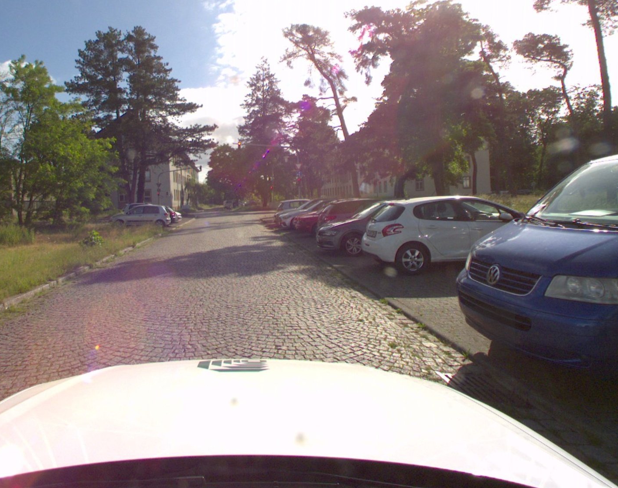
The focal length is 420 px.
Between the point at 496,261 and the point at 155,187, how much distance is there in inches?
2874

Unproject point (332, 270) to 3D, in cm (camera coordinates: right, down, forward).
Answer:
(41, 56, 981)

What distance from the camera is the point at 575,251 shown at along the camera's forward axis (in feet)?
12.1

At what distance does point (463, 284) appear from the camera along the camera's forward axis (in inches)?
179

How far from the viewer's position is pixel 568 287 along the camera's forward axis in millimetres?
3678

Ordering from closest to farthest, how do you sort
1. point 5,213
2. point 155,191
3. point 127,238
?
point 127,238 → point 5,213 → point 155,191

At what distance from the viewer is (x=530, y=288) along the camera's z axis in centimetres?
375

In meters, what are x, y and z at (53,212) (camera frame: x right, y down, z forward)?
(-14.29, -1.62, 21.33)

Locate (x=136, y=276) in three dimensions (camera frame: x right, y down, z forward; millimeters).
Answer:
(-3714, 716, 8629)

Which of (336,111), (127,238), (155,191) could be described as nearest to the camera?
(127,238)

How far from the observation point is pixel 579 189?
15.6 feet

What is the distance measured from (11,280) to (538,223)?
823 cm

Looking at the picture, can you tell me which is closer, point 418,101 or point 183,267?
point 183,267

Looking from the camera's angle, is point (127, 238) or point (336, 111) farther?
point (336, 111)

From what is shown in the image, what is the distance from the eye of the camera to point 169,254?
40.7ft

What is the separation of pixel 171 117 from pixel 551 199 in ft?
155

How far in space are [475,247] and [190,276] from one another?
18.4 feet

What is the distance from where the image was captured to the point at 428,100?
26.2m

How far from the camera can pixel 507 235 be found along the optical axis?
4.43m

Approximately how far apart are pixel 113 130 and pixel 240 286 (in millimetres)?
37236

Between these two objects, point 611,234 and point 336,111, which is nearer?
point 611,234

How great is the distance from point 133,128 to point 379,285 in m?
39.3

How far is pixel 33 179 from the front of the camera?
22625mm
